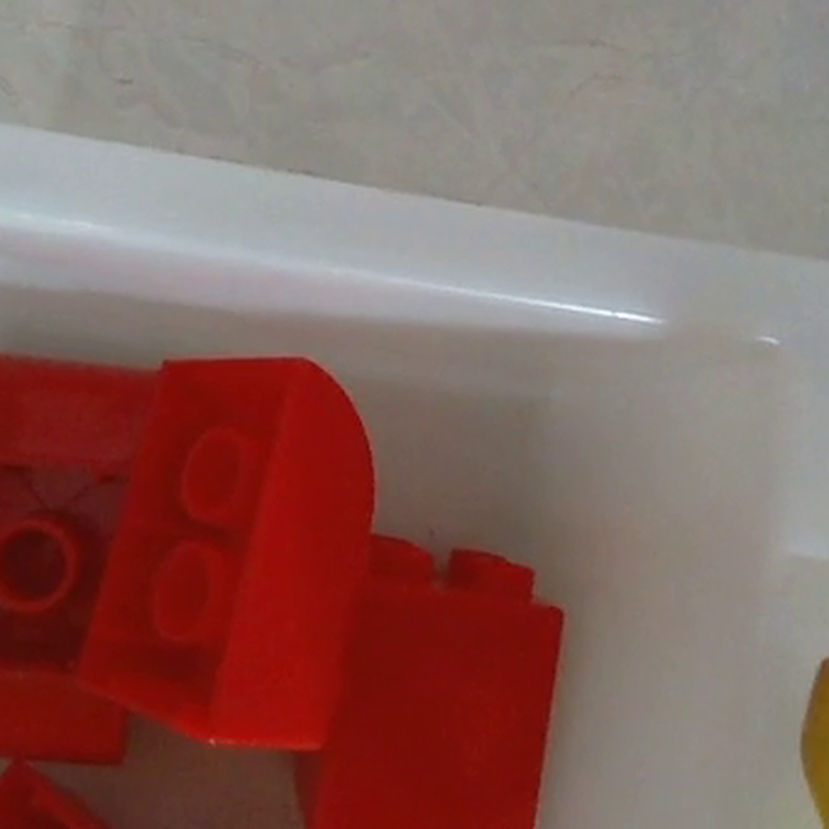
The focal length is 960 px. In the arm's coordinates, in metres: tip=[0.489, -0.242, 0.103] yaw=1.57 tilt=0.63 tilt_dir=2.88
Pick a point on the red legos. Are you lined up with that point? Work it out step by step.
Red legos: at (226, 544)
Spot straight below the gripper: (331, 658)
Error right in the picture ≈ -0.013 m
Error up in the picture ≈ 0.015 m
Picture right, in the arm's axes = (cos(yaw), sin(yaw)) = (cos(1.57), sin(1.57)) = (0.001, 1.000)
Picture up, in the arm's axes = (-sin(yaw), cos(yaw)) = (-1.000, 0.001)
Move = error right · picture right + error up · picture up = -0.013 · (0.001, 1.000) + 0.015 · (-1.000, 0.001) = (-0.015, -0.013) m
Goal = tip + move = (0.489, -0.242) + (-0.015, -0.013) = (0.474, -0.255) m
Distance to move = √((-0.015)² + (-0.013)²) = 0.01985 m
Lined up (within 0.02 m)? 0.01985 < 0.02, so yes
